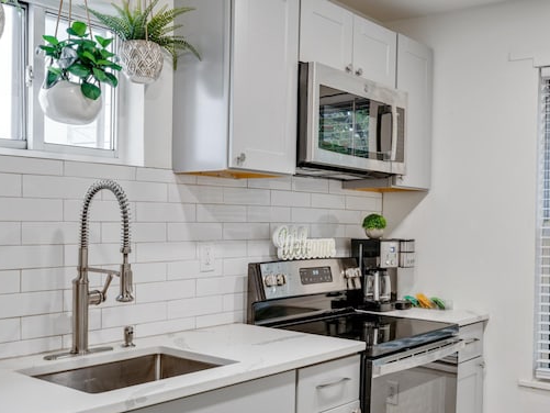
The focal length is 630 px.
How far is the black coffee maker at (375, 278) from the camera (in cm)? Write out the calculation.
Edges: (373, 239), (373, 309)
Real size ≈ 36.2 cm
Size in pixels = 309 - 239 = 70 px
Distance from the camera = focal length · real size / size in pixels = 630 · 36.2 / 70 = 325.8 cm
